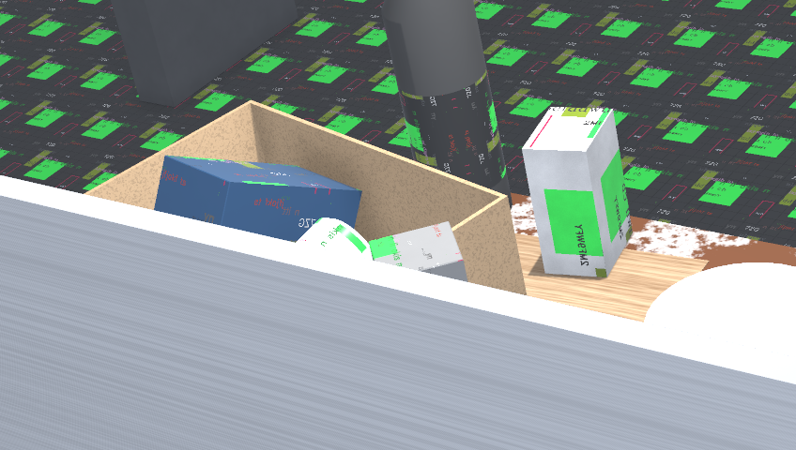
What distance separates the plate at (734, 306) from the box at (253, 196) (meters)? No need to be exact. Return JSON.
=> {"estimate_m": 0.5}
Estimate the distance from the camera to the spot at (298, 144). Give it in meters. No need to be exact. Return JSON.
=> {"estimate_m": 2.0}
What's the depth to the plate at (734, 306) (meters)? No need to be exact. Return JSON.
=> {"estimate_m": 1.8}
How far into the scene is the spot at (500, 227), counting from the camera (meters)? No need to be exact. Return JSON.
=> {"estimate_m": 1.8}
Give me the depth of the box at (253, 196). Give it in meters. No need to be exact. Return JSON.
=> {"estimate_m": 1.9}
Quick one: depth of the spot at (409, 123) (meters)? No need to be exact. Return JSON.
=> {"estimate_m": 2.0}
Say the depth of the spot at (764, 264). Give it in meters. No need to be exact. Return JSON.
=> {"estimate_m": 1.8}
distance from camera to the spot at (784, 336) (meters)? No need to be exact. Return JSON.
=> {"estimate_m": 1.7}
